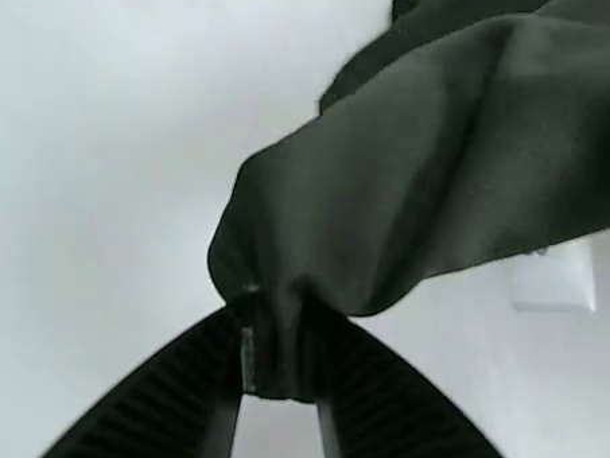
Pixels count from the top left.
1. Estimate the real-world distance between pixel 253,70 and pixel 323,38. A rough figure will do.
4 cm
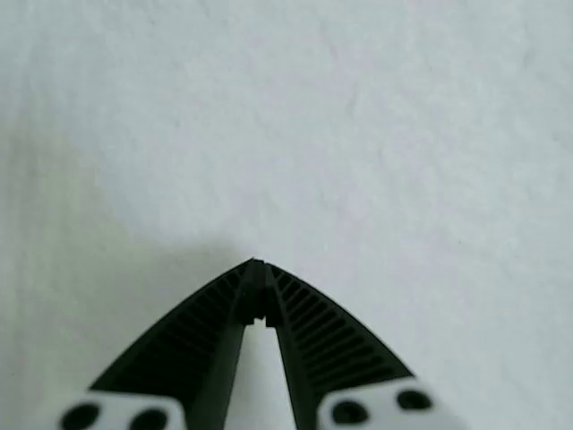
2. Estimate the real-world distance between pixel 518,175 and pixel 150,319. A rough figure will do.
14 cm
